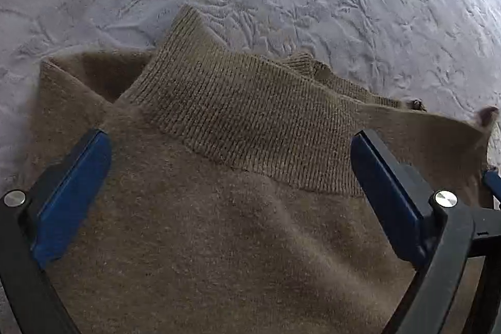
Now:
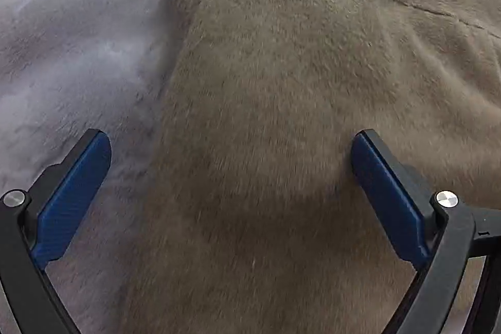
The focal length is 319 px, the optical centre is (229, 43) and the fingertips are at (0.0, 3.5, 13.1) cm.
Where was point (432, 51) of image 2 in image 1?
[310, 242]
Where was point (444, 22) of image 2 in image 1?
[330, 205]
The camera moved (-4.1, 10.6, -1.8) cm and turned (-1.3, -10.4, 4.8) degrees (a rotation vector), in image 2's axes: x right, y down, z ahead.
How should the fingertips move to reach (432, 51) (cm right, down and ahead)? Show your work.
In image 1: (310, 242)
Lens distortion: too large to triangulate
Estimated depth ~ 15.8 cm
Right of the camera ~ 11.9 cm
Down from the camera ~ 0.4 cm
Offset = (right, down, depth) - fingertips = (11.9, 0.4, 15.8) - (0.0, 3.5, 13.1) = (11.9, -3.1, 2.7) cm
Is that point where the fingertips would close? no
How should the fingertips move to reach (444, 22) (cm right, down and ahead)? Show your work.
In image 1: (330, 205)
Lens distortion: too large to triangulate
Estimated depth ~ 17.0 cm
Right of the camera ~ 13.8 cm
Down from the camera ~ -1.3 cm
Offset = (right, down, depth) - fingertips = (13.8, -1.3, 17.0) - (0.0, 3.5, 13.1) = (13.8, -4.8, 3.9) cm
Is that point where the fingertips would close? no
